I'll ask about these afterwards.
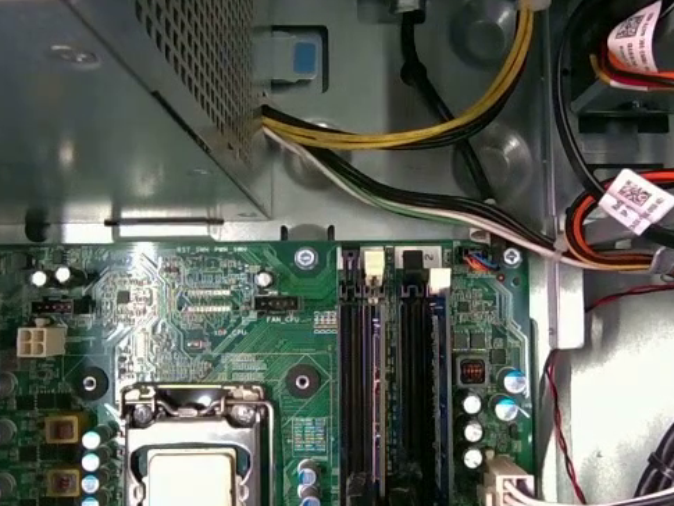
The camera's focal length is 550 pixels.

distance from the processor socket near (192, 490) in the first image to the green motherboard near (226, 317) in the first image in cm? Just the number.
5.9
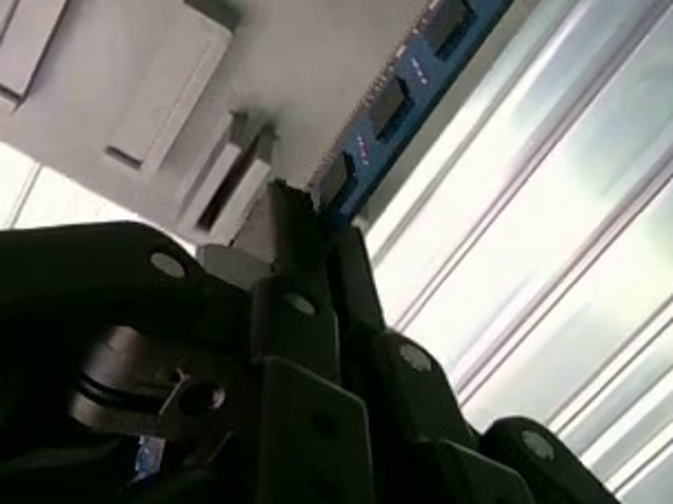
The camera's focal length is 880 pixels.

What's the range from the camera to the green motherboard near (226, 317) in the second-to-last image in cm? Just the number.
19.4
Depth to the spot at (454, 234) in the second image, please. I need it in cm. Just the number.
31.2
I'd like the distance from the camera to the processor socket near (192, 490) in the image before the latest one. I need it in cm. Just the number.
18.3
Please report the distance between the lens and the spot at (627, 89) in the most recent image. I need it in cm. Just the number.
29.0
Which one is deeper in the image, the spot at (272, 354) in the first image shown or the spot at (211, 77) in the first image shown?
spot at (272, 354) in the first image shown
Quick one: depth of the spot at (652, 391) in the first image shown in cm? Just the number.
20.3
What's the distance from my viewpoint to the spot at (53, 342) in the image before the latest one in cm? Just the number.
18.6
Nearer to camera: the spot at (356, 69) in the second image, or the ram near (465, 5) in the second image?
ram near (465, 5) in the second image
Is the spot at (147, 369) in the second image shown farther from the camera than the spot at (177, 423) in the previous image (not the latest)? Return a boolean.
false
